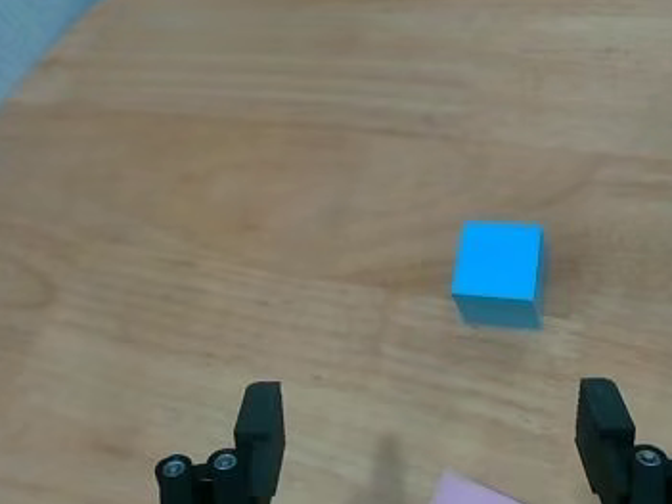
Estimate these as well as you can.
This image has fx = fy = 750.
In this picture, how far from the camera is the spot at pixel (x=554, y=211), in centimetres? 30.7 cm.
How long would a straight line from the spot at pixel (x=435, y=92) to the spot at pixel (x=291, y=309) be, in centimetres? 12.3 cm.
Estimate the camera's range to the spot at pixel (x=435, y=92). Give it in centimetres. 35.4 cm.
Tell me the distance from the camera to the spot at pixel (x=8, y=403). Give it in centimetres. 35.6 cm.
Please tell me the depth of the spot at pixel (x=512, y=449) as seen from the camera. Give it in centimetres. 27.3 cm.
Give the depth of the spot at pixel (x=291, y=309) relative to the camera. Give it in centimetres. 32.9 cm.
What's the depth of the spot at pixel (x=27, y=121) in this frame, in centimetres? 44.0 cm.
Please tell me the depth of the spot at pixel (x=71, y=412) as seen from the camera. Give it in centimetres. 34.3 cm.
